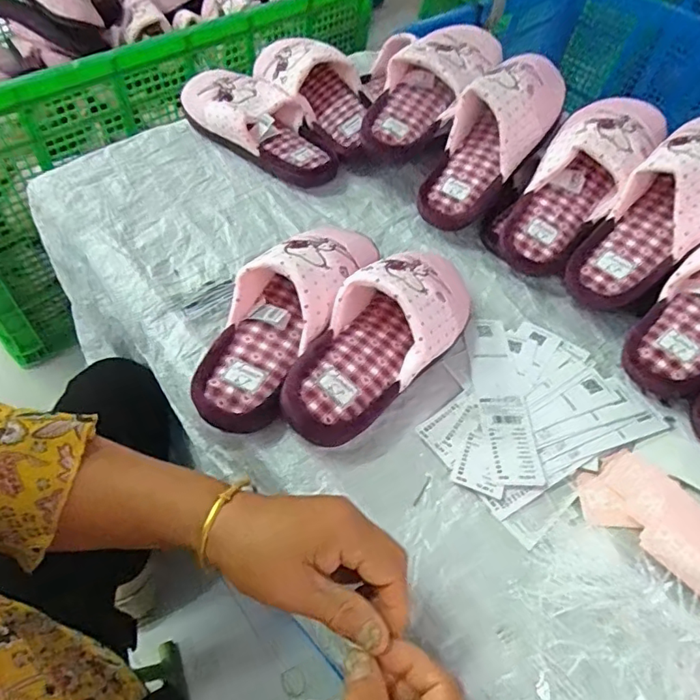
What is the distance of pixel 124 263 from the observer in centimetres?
54.0

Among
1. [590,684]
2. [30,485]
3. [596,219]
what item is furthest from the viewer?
[596,219]

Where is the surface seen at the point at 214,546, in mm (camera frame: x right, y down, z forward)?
(-81, 117, 307)

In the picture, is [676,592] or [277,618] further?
[277,618]

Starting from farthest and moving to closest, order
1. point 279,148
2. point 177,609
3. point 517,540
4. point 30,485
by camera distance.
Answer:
1. point 177,609
2. point 279,148
3. point 517,540
4. point 30,485

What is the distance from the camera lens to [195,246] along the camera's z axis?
1.859 ft

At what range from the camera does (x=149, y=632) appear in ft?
2.614

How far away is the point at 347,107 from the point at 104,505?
0.599 metres

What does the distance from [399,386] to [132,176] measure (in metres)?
0.428

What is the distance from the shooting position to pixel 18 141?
0.778 m

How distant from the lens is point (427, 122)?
643 millimetres

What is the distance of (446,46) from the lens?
67.0 cm

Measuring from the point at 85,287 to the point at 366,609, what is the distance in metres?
0.479

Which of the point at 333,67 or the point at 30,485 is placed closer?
the point at 30,485

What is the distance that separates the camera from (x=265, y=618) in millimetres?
831

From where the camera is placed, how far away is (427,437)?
461 millimetres

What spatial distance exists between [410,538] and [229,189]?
461 mm

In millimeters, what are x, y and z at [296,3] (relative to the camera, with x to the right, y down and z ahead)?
(-101, -661, 982)

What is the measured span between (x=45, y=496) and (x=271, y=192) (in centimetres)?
44.8

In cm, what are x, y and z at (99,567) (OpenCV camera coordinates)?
(-33.7, 29.3, 69.2)

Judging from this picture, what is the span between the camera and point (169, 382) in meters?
0.499

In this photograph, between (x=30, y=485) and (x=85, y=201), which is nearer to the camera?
(x=30, y=485)

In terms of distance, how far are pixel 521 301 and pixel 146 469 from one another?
1.394ft
